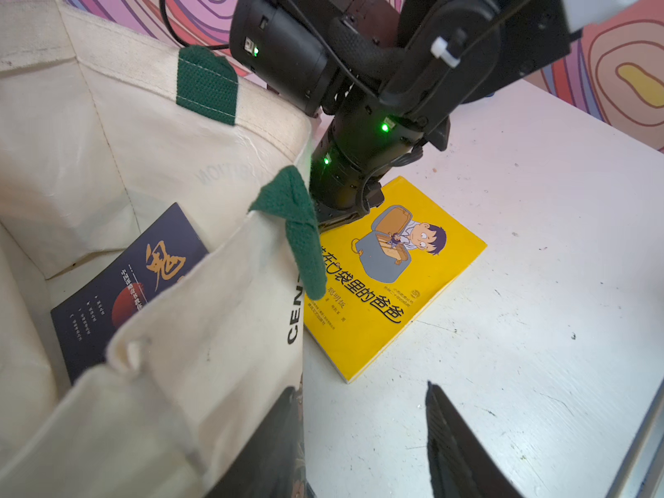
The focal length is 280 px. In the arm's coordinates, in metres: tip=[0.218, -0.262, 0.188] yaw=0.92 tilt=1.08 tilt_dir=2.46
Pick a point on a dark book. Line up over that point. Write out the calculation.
Dark book: at (168, 250)
Spot straight below the gripper: (348, 434)
Gap right in the image ≈ -0.164 m
Gap up in the image ≈ 0.125 m
Image right, in the arm's axes = (cos(yaw), sin(yaw)) = (cos(0.92), sin(0.92)) = (0.606, 0.796)
Image up, in the arm's axes = (-sin(yaw), cos(yaw)) = (-0.796, 0.606)
Move = gap right × image right + gap up × image up = -0.164 × (0.606, 0.796) + 0.125 × (-0.796, 0.606) = (-0.199, -0.055) m
Goal = tip + move = (0.218, -0.262) + (-0.199, -0.055) = (0.019, -0.317) m
Distance to move = √((-0.199)² + (-0.055)²) = 0.206 m
Already lined up (within 0.02 m)? 0.206 ≥ 0.02, so no
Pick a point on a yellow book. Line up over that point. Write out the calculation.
Yellow book: at (395, 257)
Spot straight below the gripper: (348, 434)
Gap right in the image ≈ 0.051 m
Gap up in the image ≈ 0.163 m
Image right, in the arm's axes = (cos(yaw), sin(yaw)) = (cos(0.92), sin(0.92)) = (0.606, 0.796)
Image up, in the arm's axes = (-sin(yaw), cos(yaw)) = (-0.796, 0.606)
Move = gap right × image right + gap up × image up = 0.051 × (0.606, 0.796) + 0.163 × (-0.796, 0.606) = (-0.099, 0.139) m
Goal = tip + move = (0.218, -0.262) + (-0.099, 0.139) = (0.119, -0.123) m
Distance to move = √((-0.099)² + 0.139²) = 0.171 m
Already lined up (within 0.02 m)? 0.171 ≥ 0.02, so no
